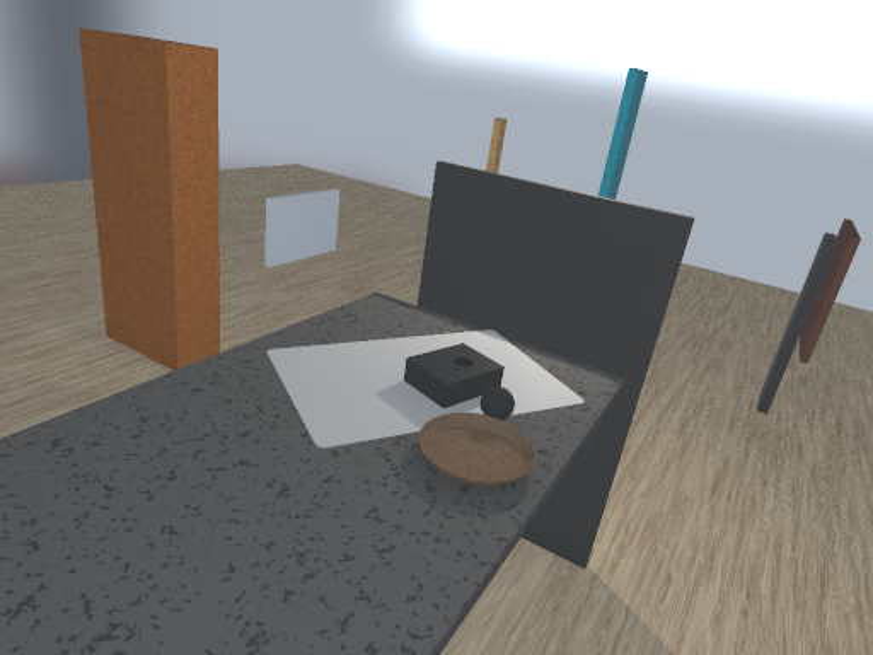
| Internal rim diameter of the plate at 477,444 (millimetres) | 170 |
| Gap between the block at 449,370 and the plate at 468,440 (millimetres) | 48 |
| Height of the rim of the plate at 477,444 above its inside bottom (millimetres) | 17 |
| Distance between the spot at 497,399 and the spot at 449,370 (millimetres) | 112 |
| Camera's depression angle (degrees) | 23 |
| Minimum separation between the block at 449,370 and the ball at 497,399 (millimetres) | 36 |
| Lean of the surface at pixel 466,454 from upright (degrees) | 90 |
